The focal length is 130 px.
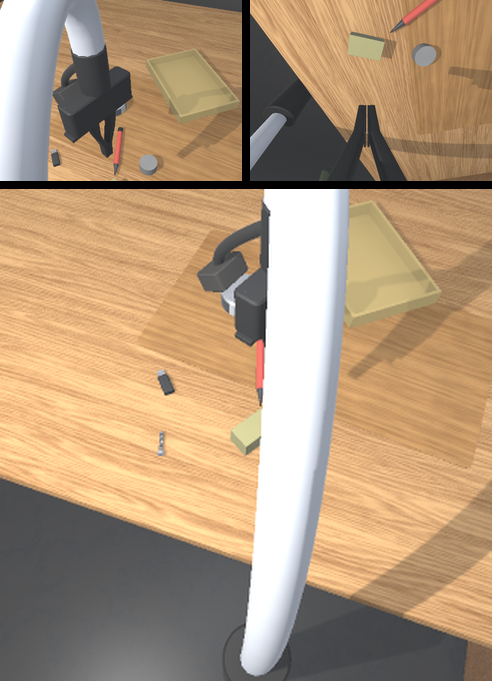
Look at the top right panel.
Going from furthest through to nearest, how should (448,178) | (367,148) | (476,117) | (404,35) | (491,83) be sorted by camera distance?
(448,178) → (367,148) → (476,117) → (491,83) → (404,35)

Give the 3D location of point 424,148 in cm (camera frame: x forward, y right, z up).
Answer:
(49.2, 20.6, -22.4)

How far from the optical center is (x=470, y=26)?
261 mm

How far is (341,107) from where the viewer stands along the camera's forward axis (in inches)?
14.95

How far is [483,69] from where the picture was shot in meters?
0.312

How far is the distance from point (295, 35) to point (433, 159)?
0.647 meters

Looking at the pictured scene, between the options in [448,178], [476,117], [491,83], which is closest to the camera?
[491,83]

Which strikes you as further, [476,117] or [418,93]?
[476,117]

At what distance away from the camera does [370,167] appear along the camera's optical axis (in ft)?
1.877

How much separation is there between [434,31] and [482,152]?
0.543 meters

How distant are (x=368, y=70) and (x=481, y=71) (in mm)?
281

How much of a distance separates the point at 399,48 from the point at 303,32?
21.1cm

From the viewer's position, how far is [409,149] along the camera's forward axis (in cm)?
49.7

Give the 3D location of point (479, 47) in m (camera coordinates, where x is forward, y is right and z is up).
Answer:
(0.284, 0.243, 0.096)

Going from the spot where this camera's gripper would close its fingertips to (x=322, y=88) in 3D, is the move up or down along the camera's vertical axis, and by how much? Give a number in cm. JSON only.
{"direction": "up", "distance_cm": 2.5}

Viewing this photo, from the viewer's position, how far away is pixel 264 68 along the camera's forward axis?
1.227m

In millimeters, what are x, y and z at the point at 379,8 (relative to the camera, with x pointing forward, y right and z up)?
(245, 16, 159)

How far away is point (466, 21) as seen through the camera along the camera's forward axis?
25.6 cm

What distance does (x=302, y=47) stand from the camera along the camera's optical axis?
0.284 meters

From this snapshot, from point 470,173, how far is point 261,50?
1.713m

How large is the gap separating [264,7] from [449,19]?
36.3 cm

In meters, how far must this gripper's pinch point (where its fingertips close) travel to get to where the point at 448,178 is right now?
0.766

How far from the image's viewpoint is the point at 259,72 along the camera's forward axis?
49.36 inches

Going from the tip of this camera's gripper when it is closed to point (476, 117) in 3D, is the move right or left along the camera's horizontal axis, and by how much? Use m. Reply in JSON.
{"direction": "right", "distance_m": 0.338}

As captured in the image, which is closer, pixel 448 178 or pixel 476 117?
pixel 476 117

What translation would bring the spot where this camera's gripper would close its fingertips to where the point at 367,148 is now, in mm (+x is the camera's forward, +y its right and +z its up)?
(378, -12, -210)
